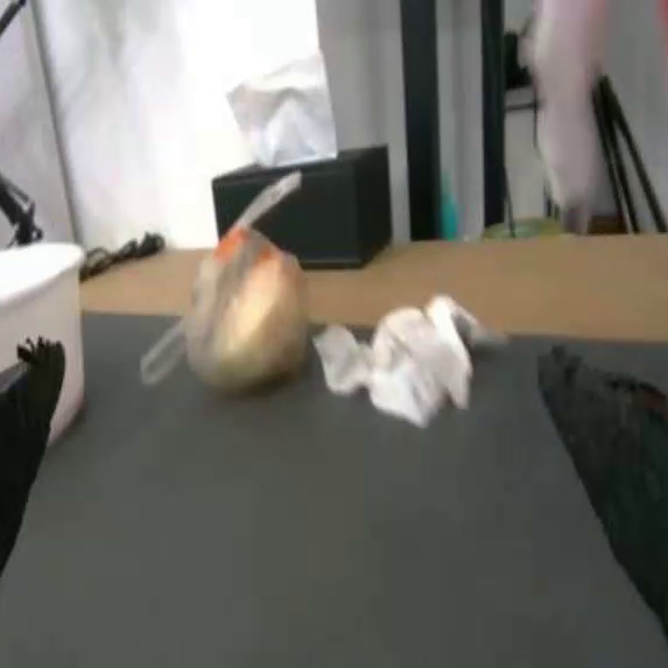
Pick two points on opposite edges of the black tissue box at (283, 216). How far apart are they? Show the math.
Real span ≈ 22.6 cm
Edges: (217, 224), (390, 204)
Apparent span = √((390 − 217)² + (224 − 204)²) = 174 px
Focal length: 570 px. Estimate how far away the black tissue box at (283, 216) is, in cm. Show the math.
Distance from the camera = focal length × real span / apparent span = 570 × 22.6 / 174 = 74.0 cm
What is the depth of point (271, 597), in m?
0.255
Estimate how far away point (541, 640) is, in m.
0.214
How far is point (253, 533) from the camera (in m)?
0.294
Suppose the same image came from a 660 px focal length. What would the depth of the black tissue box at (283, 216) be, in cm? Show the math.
Distance from the camera = focal length × real span / apparent span = 660 × 22.6 / 174 = 85.7 cm
